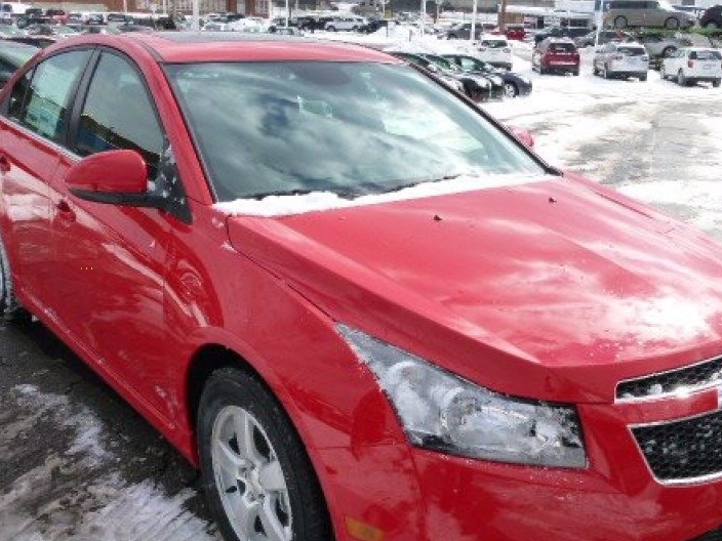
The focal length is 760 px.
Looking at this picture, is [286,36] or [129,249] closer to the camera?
[129,249]

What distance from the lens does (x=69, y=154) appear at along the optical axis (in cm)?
343

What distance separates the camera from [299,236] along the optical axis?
227 cm

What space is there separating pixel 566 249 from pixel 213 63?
1.62 metres

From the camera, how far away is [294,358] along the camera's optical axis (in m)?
2.03

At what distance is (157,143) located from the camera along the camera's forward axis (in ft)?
9.21

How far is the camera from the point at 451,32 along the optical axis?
198 ft

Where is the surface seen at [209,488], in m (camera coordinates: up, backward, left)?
(-0.75, -2.60, 0.52)

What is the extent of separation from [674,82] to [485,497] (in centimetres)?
3605

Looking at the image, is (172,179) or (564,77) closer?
(172,179)

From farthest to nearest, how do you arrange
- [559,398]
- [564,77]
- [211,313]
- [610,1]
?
1. [610,1]
2. [564,77]
3. [211,313]
4. [559,398]

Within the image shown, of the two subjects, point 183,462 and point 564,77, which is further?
point 564,77

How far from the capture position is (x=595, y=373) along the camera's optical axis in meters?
1.77

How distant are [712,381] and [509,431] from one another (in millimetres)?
570

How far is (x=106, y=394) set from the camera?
3799 millimetres

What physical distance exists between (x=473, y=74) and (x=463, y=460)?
63.4ft

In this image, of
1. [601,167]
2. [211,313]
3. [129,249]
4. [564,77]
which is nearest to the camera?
[211,313]

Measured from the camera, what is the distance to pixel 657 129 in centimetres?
1606

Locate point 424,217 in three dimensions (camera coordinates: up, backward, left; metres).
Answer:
(0.18, -2.53, -0.21)

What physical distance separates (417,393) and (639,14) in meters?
57.2

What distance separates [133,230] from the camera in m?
2.79

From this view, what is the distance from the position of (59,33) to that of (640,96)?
2538 centimetres

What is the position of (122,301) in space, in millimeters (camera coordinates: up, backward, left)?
(-120, -2909, 896)
